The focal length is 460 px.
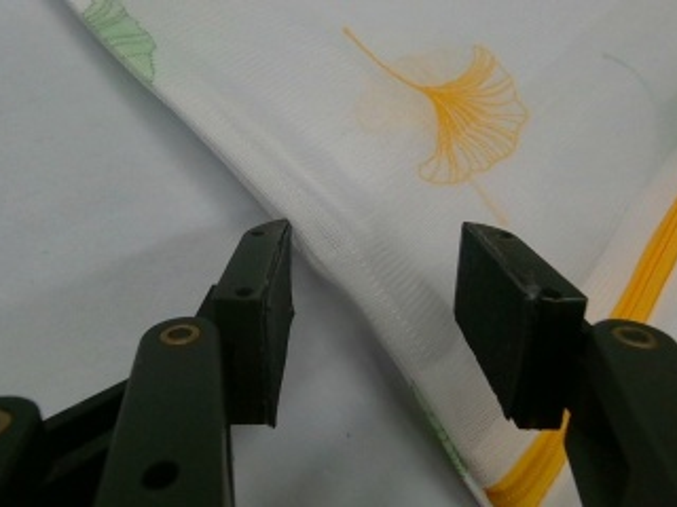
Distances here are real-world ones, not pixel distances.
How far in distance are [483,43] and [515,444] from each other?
0.124 metres

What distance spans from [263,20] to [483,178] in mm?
78

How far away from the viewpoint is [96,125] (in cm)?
10.8

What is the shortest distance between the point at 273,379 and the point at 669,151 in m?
0.168

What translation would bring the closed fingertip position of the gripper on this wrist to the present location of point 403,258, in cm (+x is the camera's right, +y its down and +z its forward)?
(0.9, -0.5, 0.9)

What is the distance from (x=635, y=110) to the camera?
0.542 ft

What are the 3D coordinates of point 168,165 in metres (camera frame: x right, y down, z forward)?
(-0.042, -0.021, 0.110)

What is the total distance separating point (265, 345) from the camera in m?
0.072

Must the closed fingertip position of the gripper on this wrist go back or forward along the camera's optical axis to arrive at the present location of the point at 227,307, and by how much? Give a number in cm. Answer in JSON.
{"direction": "back", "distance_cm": 4.2}

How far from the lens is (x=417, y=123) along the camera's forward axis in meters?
0.135

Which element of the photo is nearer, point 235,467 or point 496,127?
point 235,467

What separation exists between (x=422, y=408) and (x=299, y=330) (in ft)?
0.119

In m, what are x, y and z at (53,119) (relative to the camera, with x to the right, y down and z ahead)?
(-0.067, -0.032, 0.105)

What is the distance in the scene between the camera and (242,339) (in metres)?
0.071

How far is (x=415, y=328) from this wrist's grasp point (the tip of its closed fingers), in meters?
0.018

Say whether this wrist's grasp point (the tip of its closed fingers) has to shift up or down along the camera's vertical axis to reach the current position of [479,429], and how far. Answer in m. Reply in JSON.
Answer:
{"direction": "down", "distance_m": 0.037}

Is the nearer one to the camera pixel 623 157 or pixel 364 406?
pixel 364 406

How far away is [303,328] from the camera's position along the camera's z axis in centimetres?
11.0

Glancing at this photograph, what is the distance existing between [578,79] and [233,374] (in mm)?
156

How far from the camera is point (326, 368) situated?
0.356ft

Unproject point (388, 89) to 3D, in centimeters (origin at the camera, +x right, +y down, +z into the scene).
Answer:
(1.5, -4.9, 13.6)

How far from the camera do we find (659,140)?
16.5 cm

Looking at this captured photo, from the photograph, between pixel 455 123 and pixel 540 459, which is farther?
pixel 455 123

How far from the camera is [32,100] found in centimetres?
10.5
